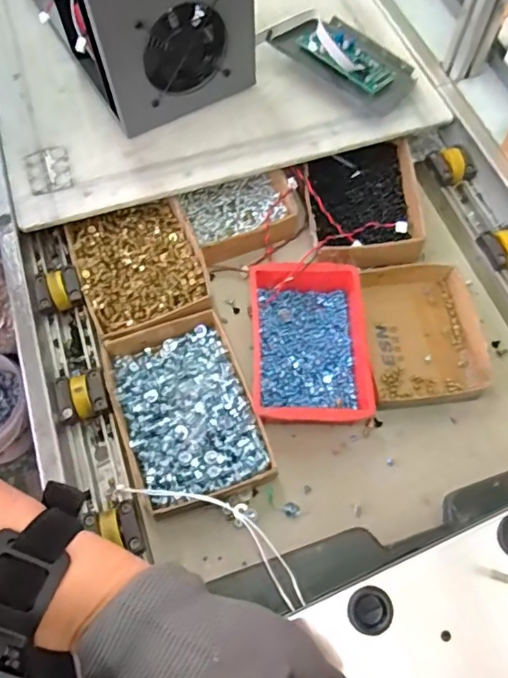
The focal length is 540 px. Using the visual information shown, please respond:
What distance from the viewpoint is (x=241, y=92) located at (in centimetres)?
78.0

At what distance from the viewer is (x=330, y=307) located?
27.58 inches

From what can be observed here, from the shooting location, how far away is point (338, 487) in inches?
24.02

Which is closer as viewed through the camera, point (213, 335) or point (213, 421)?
point (213, 421)

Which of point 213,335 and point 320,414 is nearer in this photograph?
point 320,414

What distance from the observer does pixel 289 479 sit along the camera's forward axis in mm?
612

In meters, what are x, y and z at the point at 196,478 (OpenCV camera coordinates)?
(-0.062, 0.150, 0.574)

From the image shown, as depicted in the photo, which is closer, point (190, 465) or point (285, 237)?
point (190, 465)

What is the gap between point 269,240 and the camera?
0.75 meters

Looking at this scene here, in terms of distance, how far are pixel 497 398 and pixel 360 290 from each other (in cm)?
21.3

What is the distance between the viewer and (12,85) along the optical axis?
803 mm

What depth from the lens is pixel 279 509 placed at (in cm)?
59.9

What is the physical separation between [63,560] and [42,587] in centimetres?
1.4

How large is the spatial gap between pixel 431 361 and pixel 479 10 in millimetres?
455

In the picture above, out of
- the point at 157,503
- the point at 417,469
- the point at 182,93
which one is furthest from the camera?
the point at 182,93

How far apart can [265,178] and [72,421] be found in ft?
1.43

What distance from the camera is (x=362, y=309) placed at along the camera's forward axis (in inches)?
27.27

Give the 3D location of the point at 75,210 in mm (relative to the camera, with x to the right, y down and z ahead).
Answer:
(-229, -165, 696)

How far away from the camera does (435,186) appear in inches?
29.70

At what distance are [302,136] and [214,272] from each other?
223mm

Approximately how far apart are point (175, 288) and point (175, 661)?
50.1 centimetres

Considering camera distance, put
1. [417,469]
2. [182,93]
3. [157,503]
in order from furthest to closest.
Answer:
1. [182,93]
2. [417,469]
3. [157,503]

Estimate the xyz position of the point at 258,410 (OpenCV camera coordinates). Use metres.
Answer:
(0.005, 0.079, 0.597)
